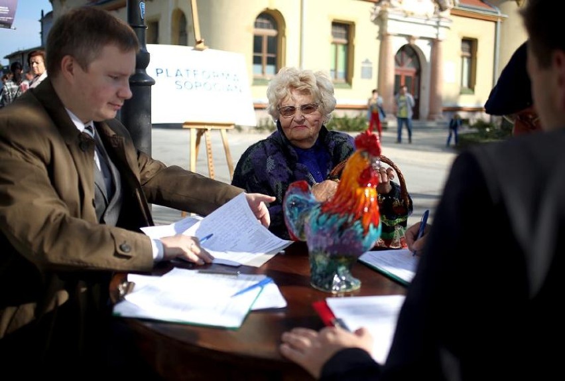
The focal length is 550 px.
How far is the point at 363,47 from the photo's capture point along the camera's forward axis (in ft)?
64.3

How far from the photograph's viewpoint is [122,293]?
1410mm

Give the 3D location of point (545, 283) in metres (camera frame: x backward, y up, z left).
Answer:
(-0.64, -0.11, -0.30)

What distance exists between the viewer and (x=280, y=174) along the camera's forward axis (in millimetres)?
2750

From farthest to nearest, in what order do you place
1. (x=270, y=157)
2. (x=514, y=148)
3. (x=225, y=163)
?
1. (x=225, y=163)
2. (x=270, y=157)
3. (x=514, y=148)

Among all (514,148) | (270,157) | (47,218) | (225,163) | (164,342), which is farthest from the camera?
(225,163)

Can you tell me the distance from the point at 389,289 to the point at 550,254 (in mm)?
1005

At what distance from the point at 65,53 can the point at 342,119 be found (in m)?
16.7

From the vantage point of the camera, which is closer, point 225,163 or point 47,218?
point 47,218

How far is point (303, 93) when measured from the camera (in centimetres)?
287

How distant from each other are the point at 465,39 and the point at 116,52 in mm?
23389

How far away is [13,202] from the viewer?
1501mm

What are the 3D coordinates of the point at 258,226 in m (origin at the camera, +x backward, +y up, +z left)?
(-2.03, -0.13, 0.09)

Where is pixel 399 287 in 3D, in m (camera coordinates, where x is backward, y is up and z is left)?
(-1.63, -0.29, -0.34)

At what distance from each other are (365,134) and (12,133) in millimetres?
1026

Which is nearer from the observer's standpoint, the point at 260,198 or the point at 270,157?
the point at 260,198

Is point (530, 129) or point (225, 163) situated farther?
point (225, 163)

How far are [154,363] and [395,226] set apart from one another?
4.61 ft

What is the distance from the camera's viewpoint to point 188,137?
14.4 meters

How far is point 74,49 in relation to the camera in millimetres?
1735

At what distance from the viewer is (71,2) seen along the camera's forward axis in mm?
24156

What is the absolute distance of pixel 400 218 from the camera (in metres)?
2.46

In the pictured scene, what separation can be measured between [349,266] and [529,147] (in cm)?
92
